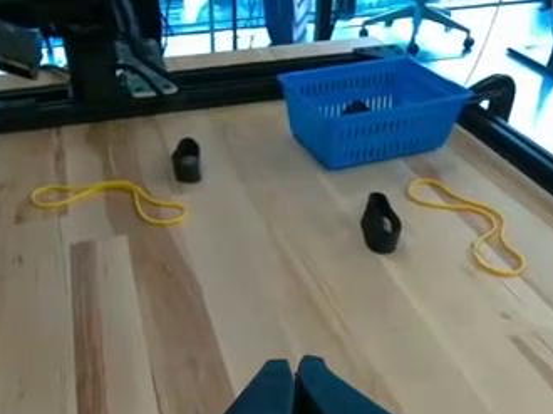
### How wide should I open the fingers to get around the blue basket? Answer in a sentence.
Side to side, the width of the blue basket is about 0.166 m.

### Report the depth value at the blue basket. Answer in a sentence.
From the viewpoint of this photo, the blue basket is 0.499 m away.

